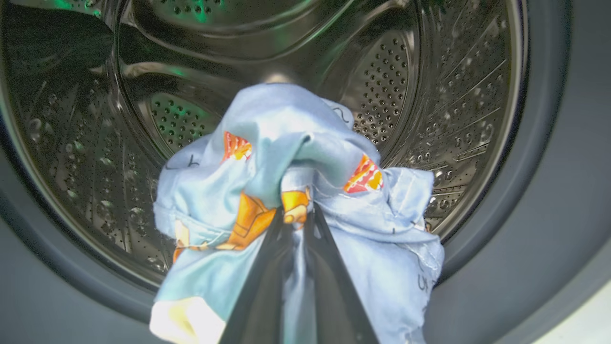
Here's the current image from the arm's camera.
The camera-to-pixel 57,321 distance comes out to 4.8 inches.
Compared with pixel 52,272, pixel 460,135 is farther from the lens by 6.5 inches.
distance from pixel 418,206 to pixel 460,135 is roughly 9.6 inches
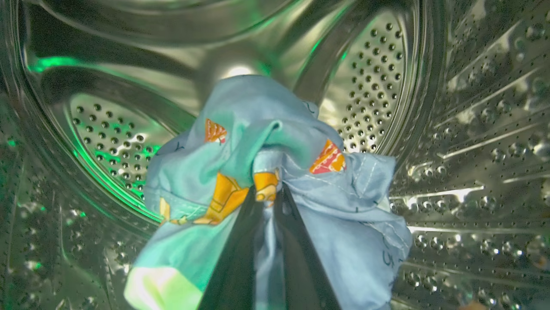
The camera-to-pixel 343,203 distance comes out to 3.9 inches.
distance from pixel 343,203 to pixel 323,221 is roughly 0.6 inches
